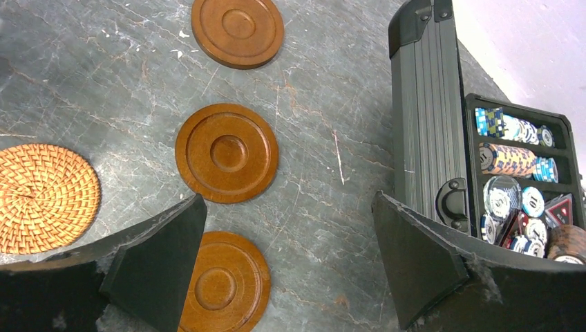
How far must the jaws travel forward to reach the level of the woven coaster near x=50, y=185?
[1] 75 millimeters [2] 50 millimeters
[1]
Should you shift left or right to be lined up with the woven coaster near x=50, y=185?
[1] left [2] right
[1]
